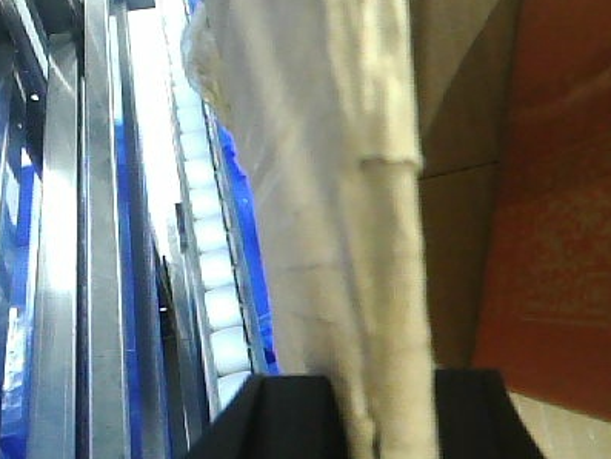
### Could you check which is nearer to the camera, the open cardboard box @ (467, 99) or the spot at (590, 348)?
the spot at (590, 348)

### Is the spot at (122, 358) nearer to the point the photo was taken from than the spot at (388, 56)? Write 1 for yes and 0 for no.
0

### Checking: how far is the spot at (330, 79) from my camera right now?
3.2 inches

### At what distance from the camera does the spot at (414, 391) appear?
3.2 inches

